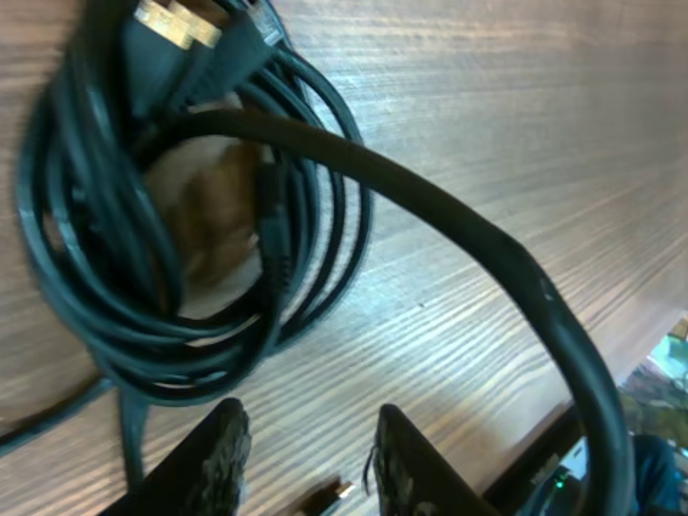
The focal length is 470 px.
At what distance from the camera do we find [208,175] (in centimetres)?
15.7

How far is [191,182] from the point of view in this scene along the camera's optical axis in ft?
0.502

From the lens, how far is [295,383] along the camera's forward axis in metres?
0.212

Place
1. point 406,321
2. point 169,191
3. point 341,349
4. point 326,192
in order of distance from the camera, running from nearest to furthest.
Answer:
point 169,191
point 326,192
point 341,349
point 406,321

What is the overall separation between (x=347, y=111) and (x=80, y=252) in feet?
0.328

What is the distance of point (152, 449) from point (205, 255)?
77mm

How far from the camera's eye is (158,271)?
12.1cm

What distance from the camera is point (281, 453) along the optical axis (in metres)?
0.219

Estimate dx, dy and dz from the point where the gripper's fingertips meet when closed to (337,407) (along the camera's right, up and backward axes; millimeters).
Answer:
(3, -42, -142)

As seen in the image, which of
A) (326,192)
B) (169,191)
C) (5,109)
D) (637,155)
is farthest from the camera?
(637,155)

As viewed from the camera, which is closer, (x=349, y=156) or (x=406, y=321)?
(x=349, y=156)

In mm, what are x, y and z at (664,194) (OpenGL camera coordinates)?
(336, 67, -506)

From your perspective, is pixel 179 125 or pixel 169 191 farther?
pixel 169 191

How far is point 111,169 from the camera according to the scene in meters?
0.109

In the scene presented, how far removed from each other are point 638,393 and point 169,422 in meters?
2.511

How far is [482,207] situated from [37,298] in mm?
228

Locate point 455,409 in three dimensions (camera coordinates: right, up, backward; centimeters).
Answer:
(7.6, -10.4, -32.3)

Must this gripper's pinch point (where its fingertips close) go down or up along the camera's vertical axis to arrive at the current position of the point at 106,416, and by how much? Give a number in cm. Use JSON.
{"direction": "down", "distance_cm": 2.1}

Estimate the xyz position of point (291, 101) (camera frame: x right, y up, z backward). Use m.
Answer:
(-0.018, 0.052, -0.153)

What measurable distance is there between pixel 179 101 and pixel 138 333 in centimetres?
6.4

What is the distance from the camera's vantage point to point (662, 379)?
2.138 m

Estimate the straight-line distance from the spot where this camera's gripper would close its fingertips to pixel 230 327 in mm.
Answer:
51

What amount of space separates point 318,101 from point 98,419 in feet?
0.450

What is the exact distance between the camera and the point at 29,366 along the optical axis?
134 millimetres

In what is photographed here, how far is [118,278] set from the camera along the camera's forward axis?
0.392 feet

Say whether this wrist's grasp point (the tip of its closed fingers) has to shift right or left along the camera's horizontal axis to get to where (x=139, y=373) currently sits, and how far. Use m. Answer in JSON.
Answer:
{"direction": "left", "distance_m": 0.052}

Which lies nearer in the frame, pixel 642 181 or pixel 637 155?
pixel 637 155
